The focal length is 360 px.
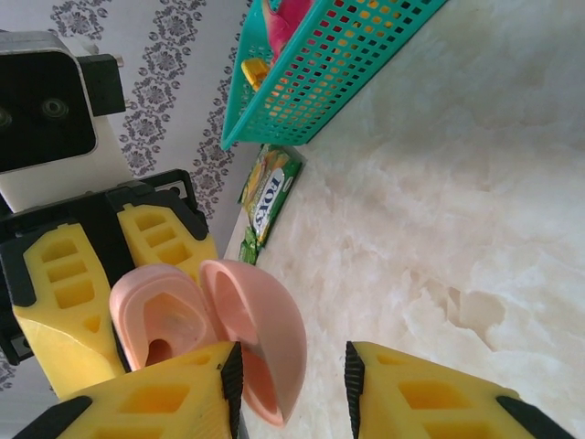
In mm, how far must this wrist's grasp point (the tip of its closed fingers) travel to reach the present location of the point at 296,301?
314

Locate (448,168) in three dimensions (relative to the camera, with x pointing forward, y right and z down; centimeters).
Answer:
(25.7, 11.2, -3.9)

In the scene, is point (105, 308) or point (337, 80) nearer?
point (105, 308)

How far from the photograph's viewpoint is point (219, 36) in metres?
0.631

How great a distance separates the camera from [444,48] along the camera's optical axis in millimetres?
293

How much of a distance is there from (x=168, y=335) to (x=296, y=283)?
330 millimetres

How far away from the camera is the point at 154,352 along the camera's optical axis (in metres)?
0.090

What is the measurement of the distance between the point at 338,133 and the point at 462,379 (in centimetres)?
37.5

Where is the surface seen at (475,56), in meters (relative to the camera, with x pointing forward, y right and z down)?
(0.261, 0.134, -0.122)

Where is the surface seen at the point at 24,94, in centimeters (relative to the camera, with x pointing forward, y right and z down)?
(12.5, -9.4, -4.5)

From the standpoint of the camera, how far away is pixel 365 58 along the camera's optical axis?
1.149 feet

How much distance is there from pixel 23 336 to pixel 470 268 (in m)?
0.236

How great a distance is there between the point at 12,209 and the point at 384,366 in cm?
16.0

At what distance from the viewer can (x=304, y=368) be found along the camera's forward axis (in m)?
0.087

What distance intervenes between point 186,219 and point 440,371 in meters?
0.105

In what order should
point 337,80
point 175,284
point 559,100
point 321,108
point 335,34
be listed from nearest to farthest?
1. point 175,284
2. point 559,100
3. point 335,34
4. point 337,80
5. point 321,108

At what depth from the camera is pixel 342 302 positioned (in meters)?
0.328

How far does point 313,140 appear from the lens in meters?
0.473

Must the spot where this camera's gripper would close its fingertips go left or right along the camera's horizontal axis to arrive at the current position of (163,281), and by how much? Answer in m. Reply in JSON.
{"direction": "left", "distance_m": 0.031}

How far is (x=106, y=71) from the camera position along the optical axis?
14.5 centimetres

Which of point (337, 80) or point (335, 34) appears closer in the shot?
point (335, 34)

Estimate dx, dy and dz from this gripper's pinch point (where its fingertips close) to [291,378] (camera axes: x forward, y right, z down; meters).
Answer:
(-0.009, -0.001, 0.001)

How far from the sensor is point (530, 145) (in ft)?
0.677

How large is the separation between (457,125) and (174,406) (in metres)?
0.260

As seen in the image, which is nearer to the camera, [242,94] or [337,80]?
[337,80]

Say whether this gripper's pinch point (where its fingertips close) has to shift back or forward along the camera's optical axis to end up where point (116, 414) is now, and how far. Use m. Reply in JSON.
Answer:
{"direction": "back", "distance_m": 0.035}

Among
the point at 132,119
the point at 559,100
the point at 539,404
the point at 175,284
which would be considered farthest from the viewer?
the point at 132,119
